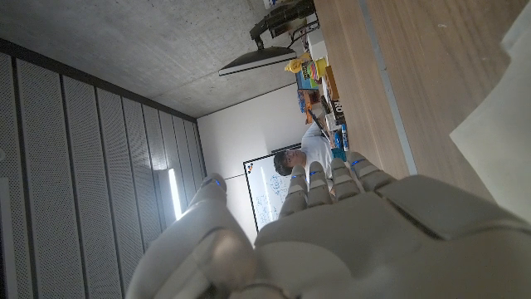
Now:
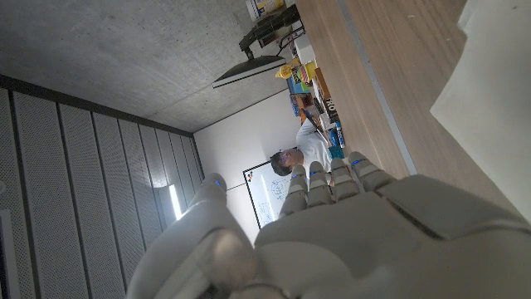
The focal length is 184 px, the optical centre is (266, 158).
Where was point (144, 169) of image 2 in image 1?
[145, 150]
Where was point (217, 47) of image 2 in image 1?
[227, 33]
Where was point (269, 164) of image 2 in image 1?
[270, 158]
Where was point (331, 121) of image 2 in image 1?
[337, 123]
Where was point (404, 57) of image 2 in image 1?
[427, 71]
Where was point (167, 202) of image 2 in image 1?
[165, 185]
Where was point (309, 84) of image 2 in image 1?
[318, 81]
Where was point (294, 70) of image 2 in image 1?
[304, 65]
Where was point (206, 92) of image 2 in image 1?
[212, 78]
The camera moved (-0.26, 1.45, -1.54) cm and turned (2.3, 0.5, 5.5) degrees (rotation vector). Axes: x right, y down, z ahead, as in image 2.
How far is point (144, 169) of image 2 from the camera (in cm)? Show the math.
In image 1: (145, 150)
Lens distortion: small
With the camera's turn undone = (145, 150) rotated by (-2.3, -0.5, -5.5) degrees = (143, 169)
Parallax in x = 143 - 144 = -1 px, too small to triangulate
Estimated depth: about 174.4 cm
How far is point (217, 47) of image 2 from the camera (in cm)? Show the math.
In image 1: (227, 33)
Lens distortion: small, but non-square pixels can throw off triangulation
Estimated depth: about 139.6 cm
